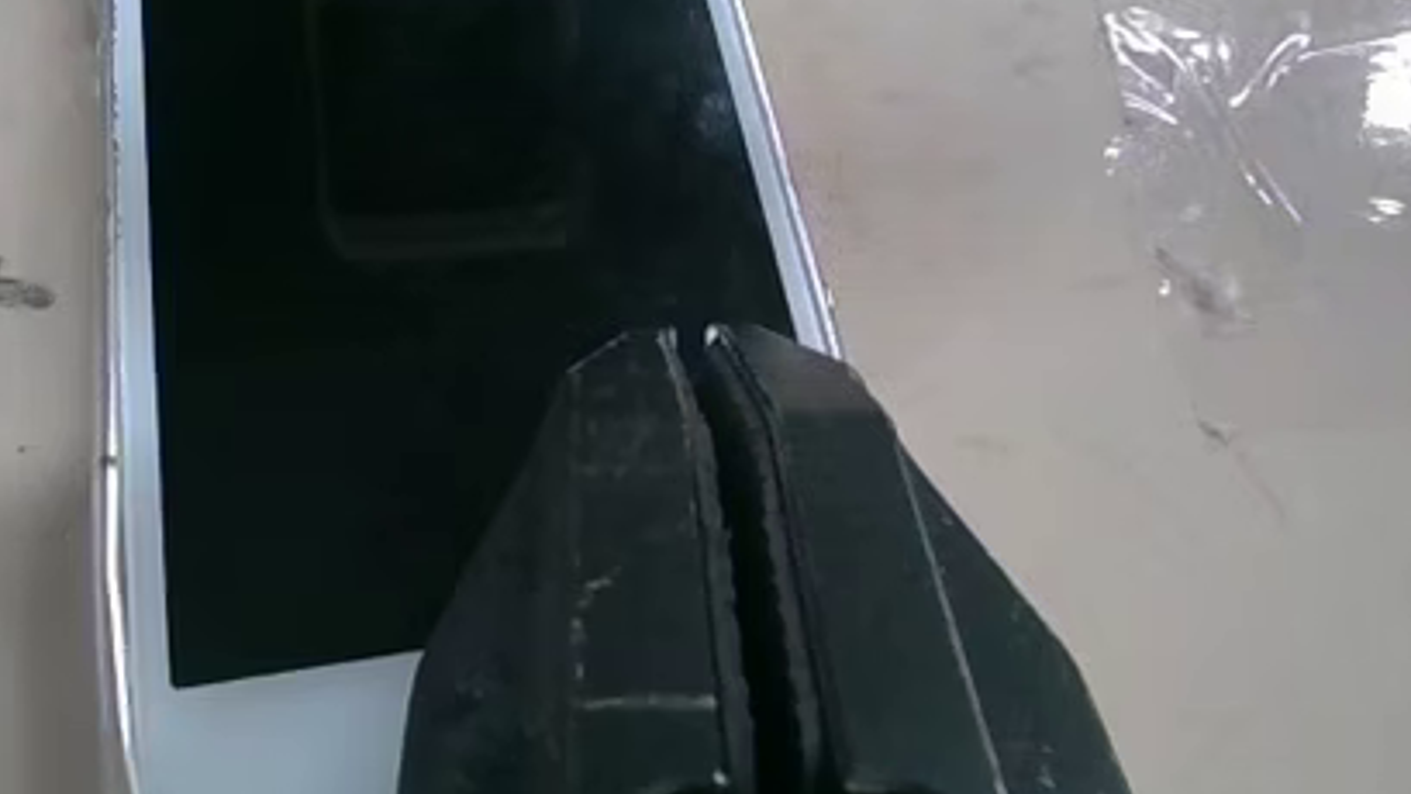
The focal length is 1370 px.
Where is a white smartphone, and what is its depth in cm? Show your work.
Pixel: (446, 126)
Endpoints: (114, 287), (814, 276)
Span in the image = sqrt((814 - 114)^2 + (287 - 276)^2) = 700 px
True span ≈ 5.5 cm
Depth = focal length * true span / span in the image = 1370 * 5.5 / 700 = 10.8 cm
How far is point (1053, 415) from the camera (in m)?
0.112
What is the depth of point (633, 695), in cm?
6.0
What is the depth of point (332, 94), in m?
0.115
